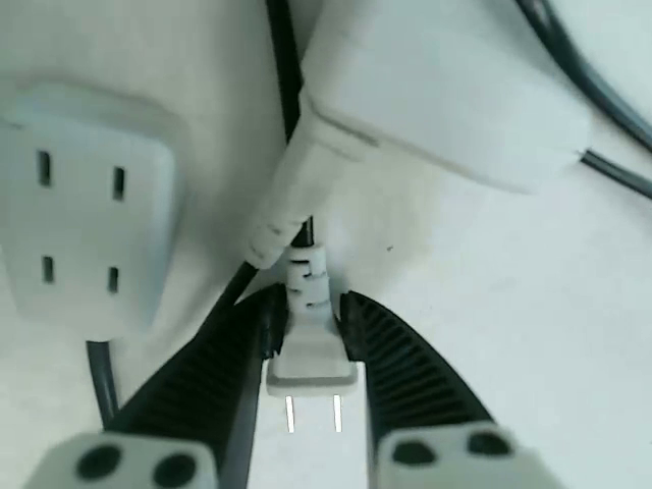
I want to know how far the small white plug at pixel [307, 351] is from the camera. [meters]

About 0.117 meters.

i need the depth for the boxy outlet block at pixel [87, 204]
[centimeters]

About 8.7 centimeters.

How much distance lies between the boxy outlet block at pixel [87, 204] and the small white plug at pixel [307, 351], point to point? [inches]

About 2.4 inches.

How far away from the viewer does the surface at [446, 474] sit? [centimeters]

About 7.0 centimeters.

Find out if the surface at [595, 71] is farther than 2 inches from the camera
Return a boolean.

True

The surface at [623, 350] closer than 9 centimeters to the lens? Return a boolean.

False

